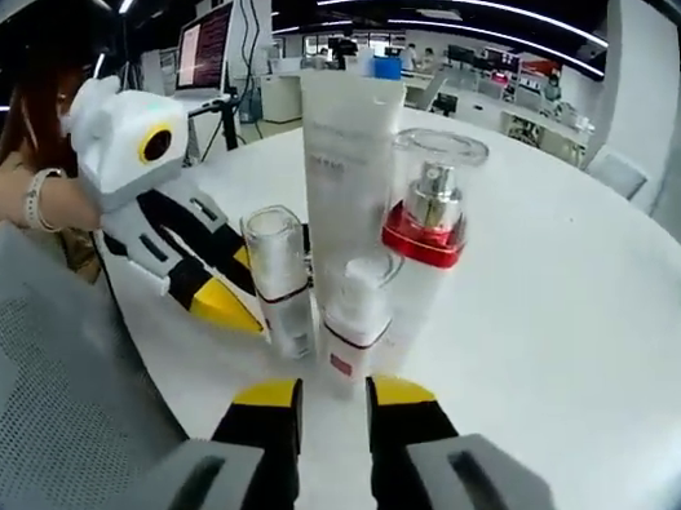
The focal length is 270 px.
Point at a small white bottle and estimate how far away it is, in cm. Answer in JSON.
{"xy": [274, 234], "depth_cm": 13.1}
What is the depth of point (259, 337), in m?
0.217
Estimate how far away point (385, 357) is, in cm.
16.5
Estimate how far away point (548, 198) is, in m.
0.433
